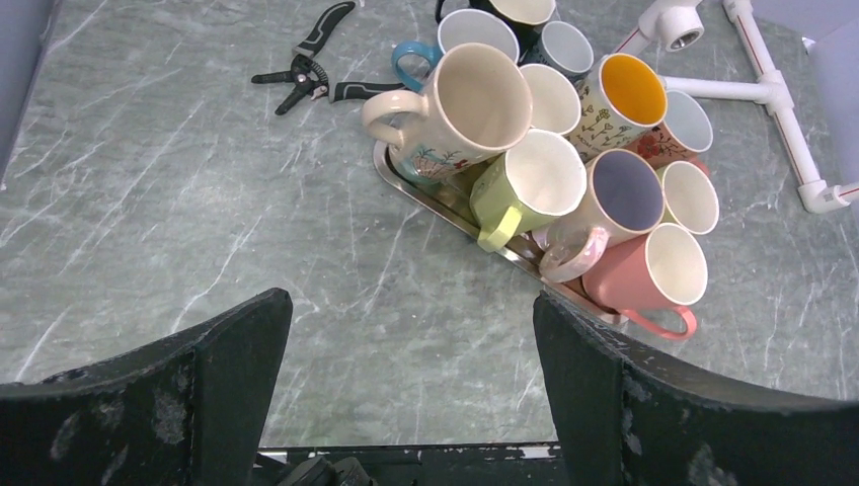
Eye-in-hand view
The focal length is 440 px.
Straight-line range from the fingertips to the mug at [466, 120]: 12.1 inches.
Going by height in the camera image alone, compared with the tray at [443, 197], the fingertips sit lower.
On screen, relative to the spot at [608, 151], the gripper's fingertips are lower.
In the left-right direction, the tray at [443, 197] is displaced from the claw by 0.8 inches right.
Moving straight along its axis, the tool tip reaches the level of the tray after 10.3 inches.
